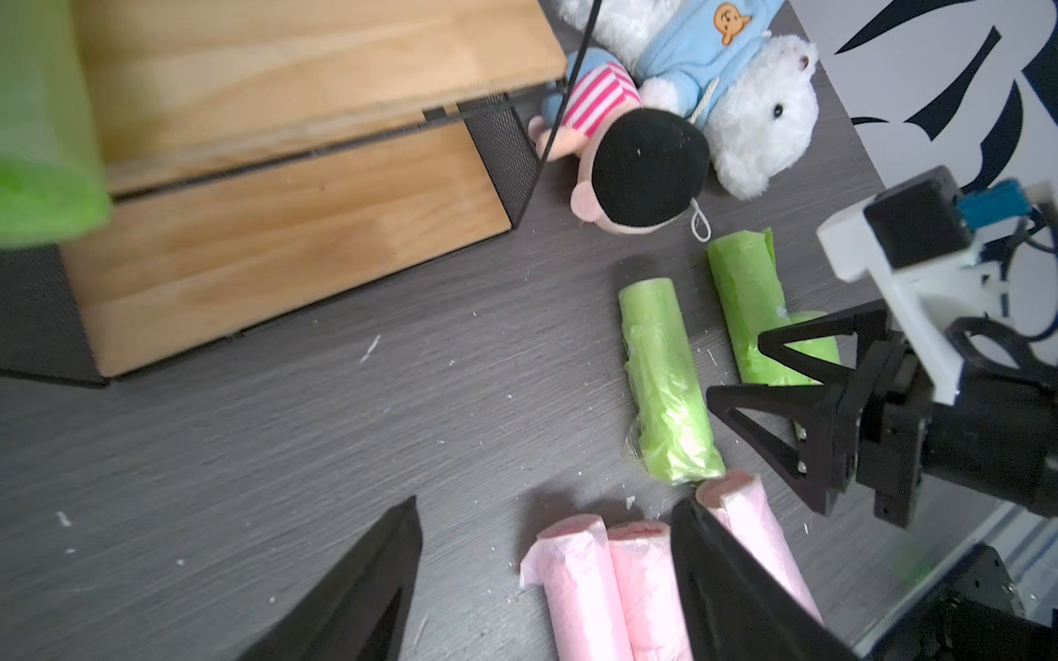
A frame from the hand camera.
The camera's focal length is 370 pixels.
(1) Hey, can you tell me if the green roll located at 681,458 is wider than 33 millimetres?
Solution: Yes
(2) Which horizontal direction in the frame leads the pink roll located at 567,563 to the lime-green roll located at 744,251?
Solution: right
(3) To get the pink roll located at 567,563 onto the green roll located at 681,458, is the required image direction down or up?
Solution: up
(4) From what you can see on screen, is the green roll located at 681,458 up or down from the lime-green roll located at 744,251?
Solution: down
